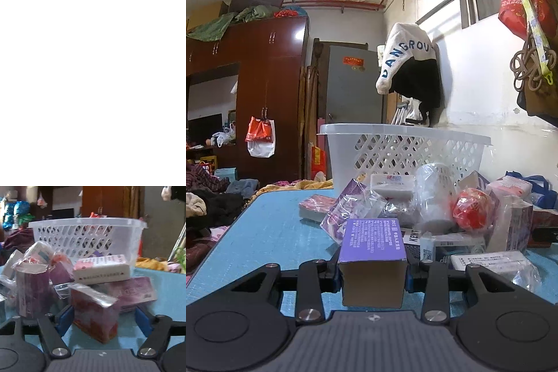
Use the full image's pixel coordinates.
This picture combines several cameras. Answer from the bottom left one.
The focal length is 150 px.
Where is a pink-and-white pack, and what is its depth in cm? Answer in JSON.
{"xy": [102, 269], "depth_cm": 15.6}
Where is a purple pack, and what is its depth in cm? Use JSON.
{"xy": [130, 291], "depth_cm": 17.6}
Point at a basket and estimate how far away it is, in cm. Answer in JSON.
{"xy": [86, 235], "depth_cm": 28.4}
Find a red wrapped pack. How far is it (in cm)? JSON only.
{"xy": [94, 313], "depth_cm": 12.9}
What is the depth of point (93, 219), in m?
0.26
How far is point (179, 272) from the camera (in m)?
1.03
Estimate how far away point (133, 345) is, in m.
0.14
